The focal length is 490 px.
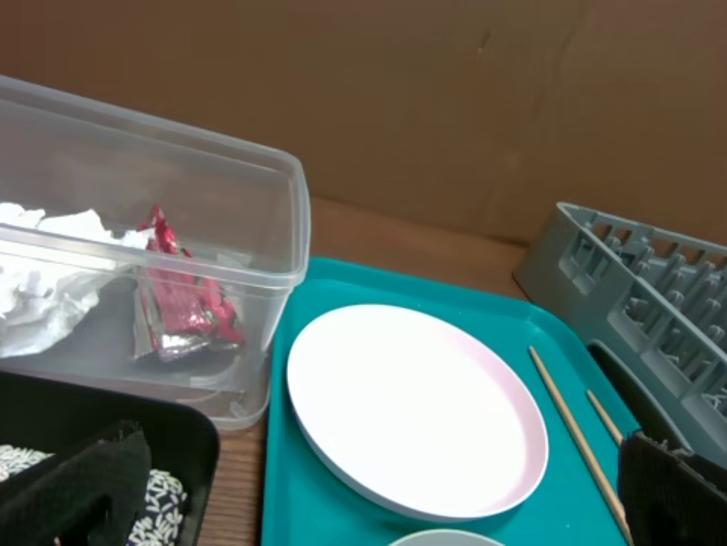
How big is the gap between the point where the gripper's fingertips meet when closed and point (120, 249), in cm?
19.0

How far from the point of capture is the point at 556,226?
555 mm

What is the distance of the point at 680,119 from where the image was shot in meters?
0.628

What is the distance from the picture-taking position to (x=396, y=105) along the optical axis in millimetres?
571

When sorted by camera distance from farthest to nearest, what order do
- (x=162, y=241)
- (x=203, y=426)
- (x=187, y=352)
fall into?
(x=162, y=241) → (x=187, y=352) → (x=203, y=426)

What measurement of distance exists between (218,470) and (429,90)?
0.463 m

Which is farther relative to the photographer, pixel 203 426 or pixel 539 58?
pixel 539 58

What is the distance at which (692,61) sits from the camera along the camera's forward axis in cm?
58.8

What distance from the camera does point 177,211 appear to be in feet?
1.344

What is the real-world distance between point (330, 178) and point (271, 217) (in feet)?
0.712

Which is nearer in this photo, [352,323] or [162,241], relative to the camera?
[162,241]

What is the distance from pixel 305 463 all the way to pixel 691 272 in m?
0.592

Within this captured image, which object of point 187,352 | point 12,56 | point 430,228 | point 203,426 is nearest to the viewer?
point 203,426

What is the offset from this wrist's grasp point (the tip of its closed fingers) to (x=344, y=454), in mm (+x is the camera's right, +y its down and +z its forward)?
(-15, 74, 199)

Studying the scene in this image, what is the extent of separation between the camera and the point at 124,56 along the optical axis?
0.518 metres

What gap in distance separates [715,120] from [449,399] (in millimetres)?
577

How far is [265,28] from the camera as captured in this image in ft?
1.689

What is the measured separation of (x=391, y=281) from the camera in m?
0.472

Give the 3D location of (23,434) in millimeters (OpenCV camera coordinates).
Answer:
(-164, 78, 243)

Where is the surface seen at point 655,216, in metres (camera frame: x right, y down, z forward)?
(0.434, -0.085, 0.708)

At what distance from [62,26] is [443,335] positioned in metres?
0.479

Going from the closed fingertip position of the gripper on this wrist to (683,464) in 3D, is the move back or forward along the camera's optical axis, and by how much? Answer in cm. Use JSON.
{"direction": "back", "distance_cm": 2.1}

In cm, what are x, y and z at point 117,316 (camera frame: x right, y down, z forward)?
(-13.2, 2.3, 27.0)

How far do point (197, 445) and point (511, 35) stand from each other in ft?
1.725

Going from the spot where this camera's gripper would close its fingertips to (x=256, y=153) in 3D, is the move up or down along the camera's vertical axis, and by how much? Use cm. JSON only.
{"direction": "up", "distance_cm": 12.7}

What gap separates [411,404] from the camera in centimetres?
35.0
